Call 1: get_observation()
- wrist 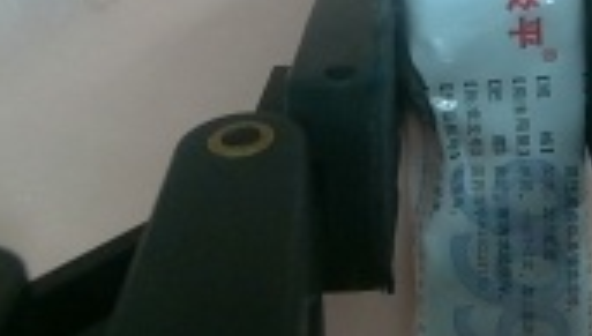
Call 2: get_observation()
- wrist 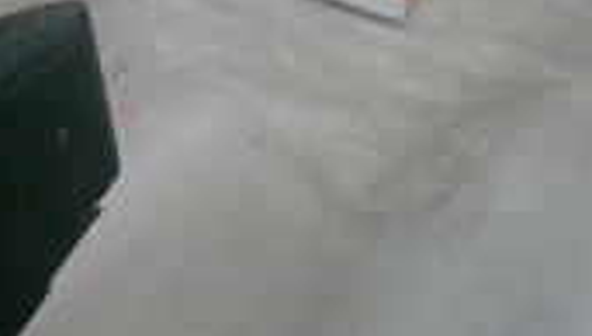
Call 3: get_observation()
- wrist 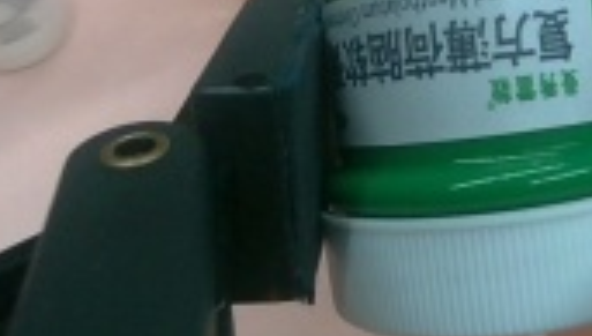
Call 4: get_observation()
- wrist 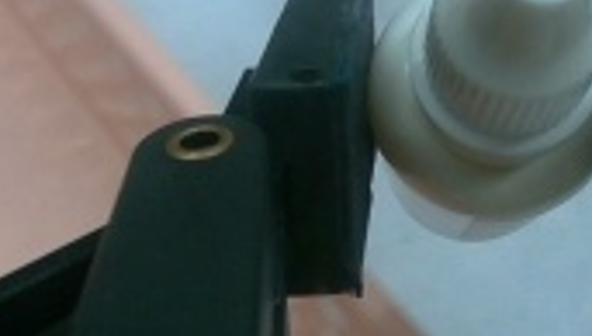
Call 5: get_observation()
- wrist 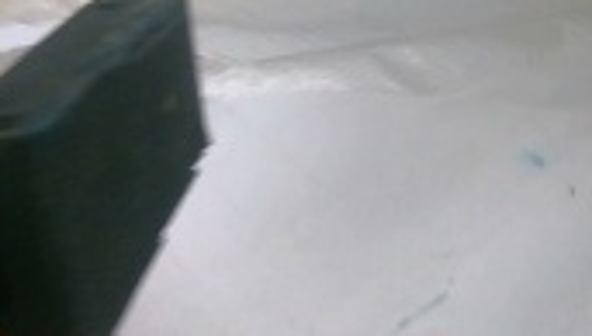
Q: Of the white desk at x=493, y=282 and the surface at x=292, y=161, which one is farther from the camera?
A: the surface at x=292, y=161
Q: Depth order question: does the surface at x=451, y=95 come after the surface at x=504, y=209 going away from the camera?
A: yep
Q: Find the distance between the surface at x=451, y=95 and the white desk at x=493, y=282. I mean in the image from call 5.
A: 4.0 inches
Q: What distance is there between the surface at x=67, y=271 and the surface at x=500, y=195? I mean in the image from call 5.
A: 9.4 inches
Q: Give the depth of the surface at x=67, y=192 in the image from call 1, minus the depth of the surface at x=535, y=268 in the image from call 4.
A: -3.7 inches
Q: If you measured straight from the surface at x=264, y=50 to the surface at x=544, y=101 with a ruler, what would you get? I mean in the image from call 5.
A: 5.4 inches
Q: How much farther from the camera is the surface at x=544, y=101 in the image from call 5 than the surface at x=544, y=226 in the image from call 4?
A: 4.3 inches
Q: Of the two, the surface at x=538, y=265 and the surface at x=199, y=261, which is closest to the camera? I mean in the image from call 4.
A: the surface at x=199, y=261
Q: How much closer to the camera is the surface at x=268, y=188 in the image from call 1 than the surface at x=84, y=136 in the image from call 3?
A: 5.9 inches
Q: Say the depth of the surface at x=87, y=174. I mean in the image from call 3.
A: 3.1 inches
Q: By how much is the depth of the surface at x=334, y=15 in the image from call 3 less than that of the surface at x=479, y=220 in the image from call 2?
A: 3.8 inches
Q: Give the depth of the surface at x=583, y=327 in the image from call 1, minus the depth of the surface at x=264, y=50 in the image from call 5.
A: -10.7 inches
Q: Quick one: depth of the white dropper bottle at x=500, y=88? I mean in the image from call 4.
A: 3.3 inches
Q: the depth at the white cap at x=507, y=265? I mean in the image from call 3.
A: 3.2 inches
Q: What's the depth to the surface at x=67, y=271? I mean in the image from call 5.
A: 3.1 inches
